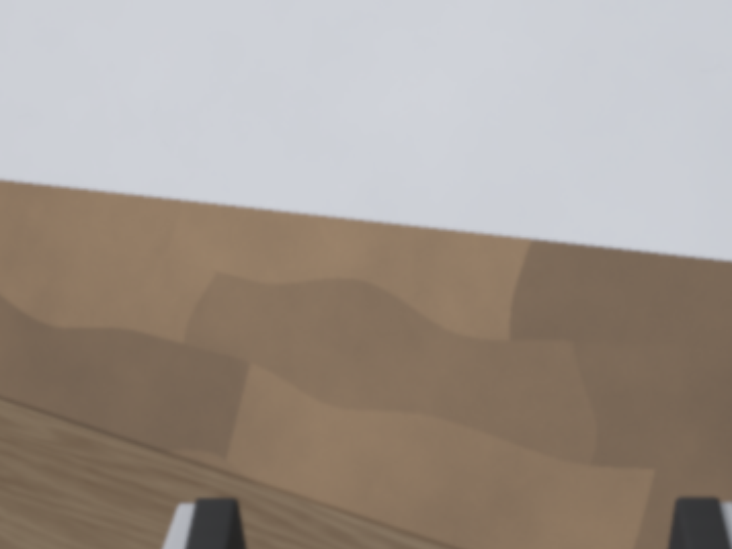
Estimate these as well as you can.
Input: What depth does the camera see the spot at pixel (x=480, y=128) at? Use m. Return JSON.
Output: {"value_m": 0.350}
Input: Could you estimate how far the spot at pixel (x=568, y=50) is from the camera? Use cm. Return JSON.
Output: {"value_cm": 34.1}
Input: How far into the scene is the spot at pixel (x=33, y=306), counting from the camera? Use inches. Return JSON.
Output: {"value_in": 16.0}
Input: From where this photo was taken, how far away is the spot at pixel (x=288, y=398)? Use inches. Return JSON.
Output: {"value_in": 14.6}
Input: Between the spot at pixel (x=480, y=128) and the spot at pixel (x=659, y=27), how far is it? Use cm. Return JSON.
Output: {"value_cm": 6.1}
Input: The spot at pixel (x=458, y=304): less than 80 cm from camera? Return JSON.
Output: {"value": true}
